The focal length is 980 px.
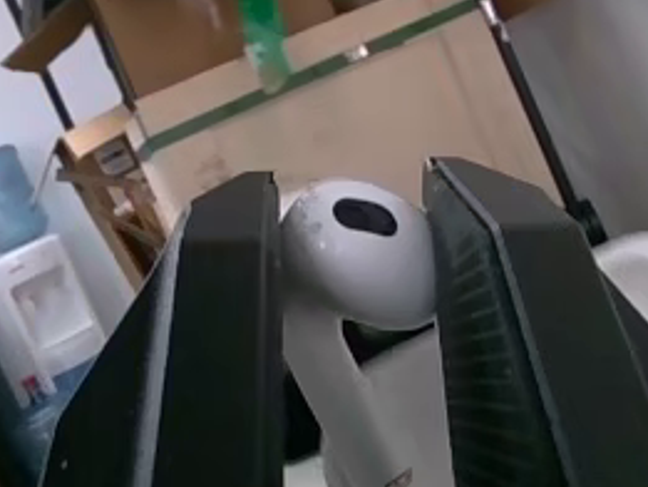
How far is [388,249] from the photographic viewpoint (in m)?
0.095

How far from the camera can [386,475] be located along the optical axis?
0.395ft

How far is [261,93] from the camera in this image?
3.318 feet

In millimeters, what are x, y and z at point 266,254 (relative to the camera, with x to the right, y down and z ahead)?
(-5, 1, 77)

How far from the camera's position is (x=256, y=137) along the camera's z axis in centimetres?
101.6

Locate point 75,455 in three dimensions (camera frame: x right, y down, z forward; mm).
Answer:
(-16, 14, 65)

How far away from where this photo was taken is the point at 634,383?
0.066 metres

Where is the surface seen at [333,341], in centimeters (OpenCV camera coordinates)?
(0.1, 1.0, 10.9)

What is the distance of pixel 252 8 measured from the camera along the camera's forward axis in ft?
3.303

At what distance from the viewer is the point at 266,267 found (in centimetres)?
7.5

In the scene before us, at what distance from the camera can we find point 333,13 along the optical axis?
1043 mm

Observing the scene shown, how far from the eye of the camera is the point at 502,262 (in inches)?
2.95
